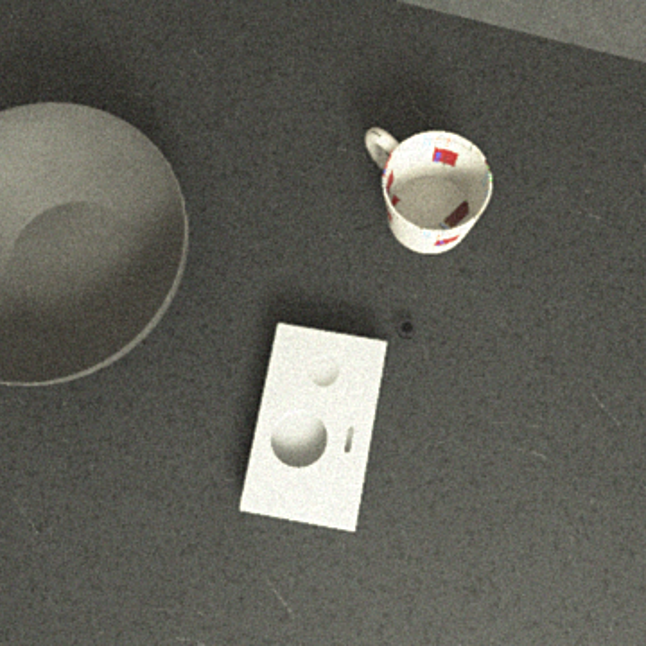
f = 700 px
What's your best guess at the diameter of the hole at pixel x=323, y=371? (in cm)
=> 2 cm
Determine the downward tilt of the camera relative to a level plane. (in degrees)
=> 77°
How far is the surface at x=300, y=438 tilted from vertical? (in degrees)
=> 90°
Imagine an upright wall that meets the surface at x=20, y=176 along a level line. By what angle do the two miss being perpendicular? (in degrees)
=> 40°
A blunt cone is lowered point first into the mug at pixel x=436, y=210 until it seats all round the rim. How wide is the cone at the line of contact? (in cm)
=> 7 cm
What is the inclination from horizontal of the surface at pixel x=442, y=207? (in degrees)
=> 0°
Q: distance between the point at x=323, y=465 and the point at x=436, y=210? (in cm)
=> 20 cm
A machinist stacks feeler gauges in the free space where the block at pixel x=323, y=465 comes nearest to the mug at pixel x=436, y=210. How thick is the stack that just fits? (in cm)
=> 7 cm
